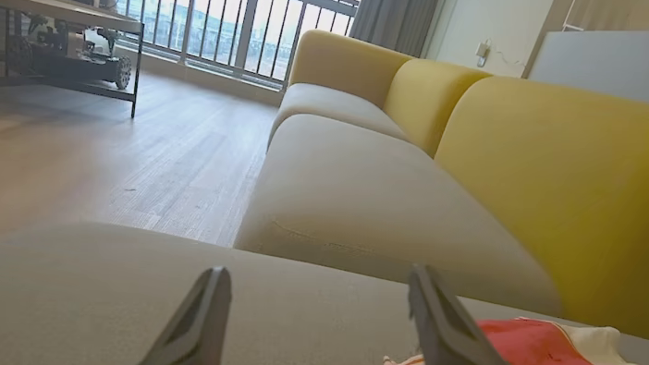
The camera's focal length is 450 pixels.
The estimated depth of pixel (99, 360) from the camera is 0.29 m.
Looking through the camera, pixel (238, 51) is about 4.03 m away.
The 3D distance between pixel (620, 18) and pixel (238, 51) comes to 2.92 m.
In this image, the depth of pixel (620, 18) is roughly 1.88 m.
